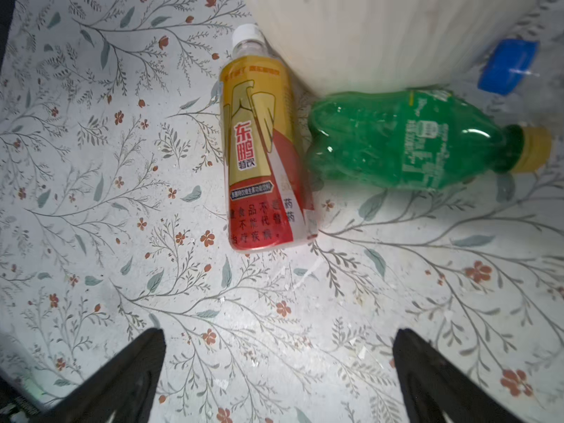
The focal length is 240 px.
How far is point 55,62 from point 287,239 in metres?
0.447

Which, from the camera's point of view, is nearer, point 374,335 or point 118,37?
point 374,335

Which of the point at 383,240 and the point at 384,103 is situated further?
the point at 383,240

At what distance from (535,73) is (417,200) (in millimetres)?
120

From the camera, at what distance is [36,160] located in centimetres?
34.8

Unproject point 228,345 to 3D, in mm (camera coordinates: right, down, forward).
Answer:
(-55, 129, 245)

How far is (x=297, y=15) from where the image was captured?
4.77 inches

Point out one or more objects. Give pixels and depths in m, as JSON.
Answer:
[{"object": "blue cap", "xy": [509, 66], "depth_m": 0.151}, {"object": "yellow cap", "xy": [534, 149], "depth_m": 0.154}]

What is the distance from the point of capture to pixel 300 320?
0.738 ft

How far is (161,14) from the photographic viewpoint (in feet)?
0.949

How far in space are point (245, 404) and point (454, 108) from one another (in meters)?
0.300

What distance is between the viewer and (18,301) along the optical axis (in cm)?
34.7

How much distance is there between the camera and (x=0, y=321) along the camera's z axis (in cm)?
35.7

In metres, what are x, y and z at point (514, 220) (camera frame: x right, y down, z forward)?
(0.175, 0.006, 0.180)

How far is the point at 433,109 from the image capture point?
164 millimetres

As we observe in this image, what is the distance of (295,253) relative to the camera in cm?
22.9

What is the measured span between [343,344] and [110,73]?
0.412 m

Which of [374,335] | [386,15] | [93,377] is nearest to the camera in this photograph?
[93,377]
